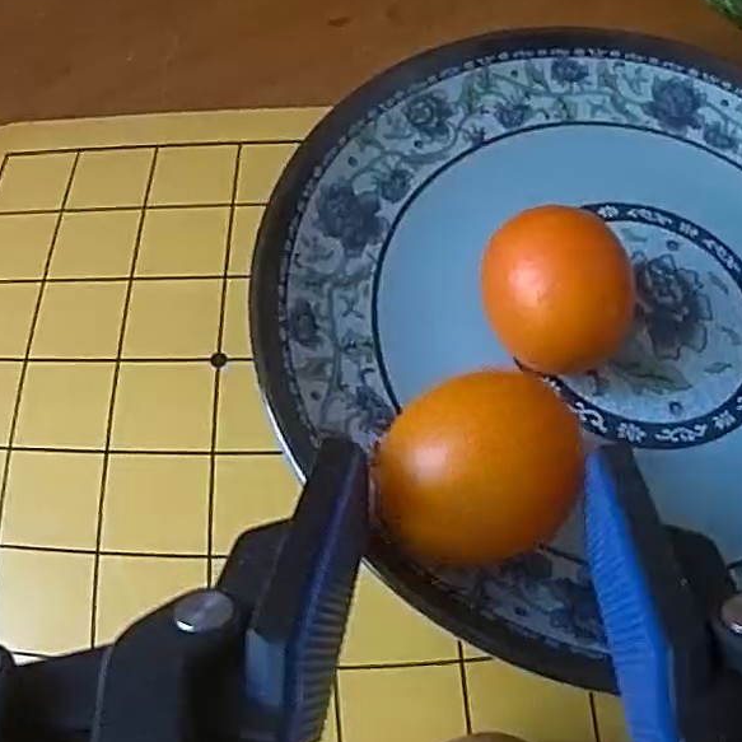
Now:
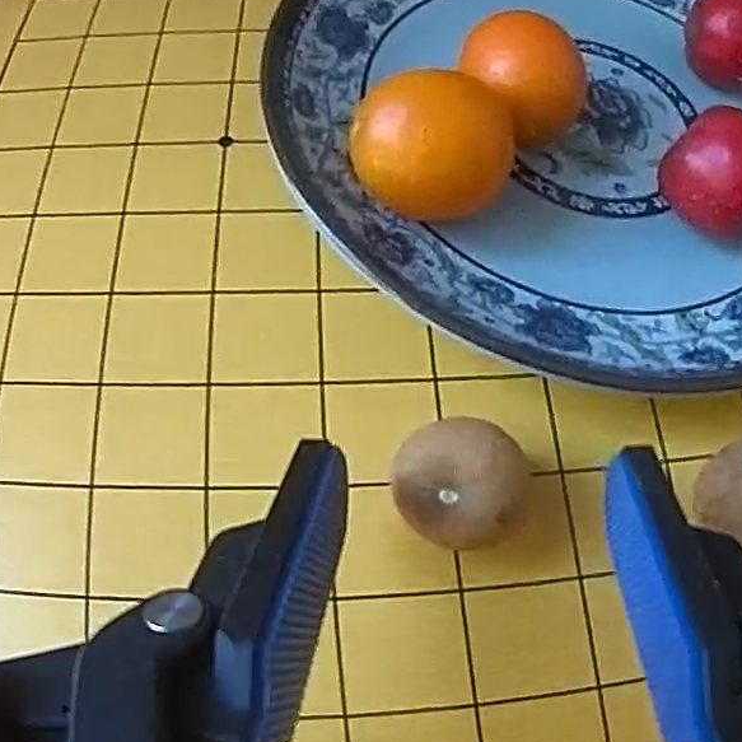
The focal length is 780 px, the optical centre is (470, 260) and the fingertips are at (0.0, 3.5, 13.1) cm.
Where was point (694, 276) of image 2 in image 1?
out of view
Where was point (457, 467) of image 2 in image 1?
out of view
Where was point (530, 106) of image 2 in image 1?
[569, 335]
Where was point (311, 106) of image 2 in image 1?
[312, 329]
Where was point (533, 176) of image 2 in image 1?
[576, 401]
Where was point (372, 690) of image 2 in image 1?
out of view
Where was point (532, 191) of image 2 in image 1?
[575, 422]
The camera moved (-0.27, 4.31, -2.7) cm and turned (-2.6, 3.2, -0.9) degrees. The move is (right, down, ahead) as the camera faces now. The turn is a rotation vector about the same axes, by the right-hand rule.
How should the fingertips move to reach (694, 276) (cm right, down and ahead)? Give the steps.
Match in image 1: out of view, so can't triangulate
Estimated depth ≈ 17.9 cm
Right of the camera ≈ 5.3 cm
Down from the camera ≈ 0.4 cm
From the fingertips = (right, down, depth) − fingertips = (5.3, 0.4, 17.9) − (0.0, 3.5, 13.1) = (5.3, -3.1, 4.8) cm
Would closing now pinch that exact spot? no
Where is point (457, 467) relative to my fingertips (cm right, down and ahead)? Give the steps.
Match in image 1: out of view, so can't triangulate
Estimated depth ≈ 12.7 cm
Right of the camera = (x − centre x) × depth / focal length = (457 − 470) × 12.7 / 780 = -0.2 cm
Down from the camera = (y − centre y) × depth / focal length = (467 − 260) × 12.7 / 780 = 3.4 cm
From the fingertips = (right, down, depth) − fingertips = (-0.2, 3.4, 12.7) − (0.0, 3.5, 13.1) = (-0.2, -0.1, -0.4) cm
Would closing now pinch that exact spot? yes
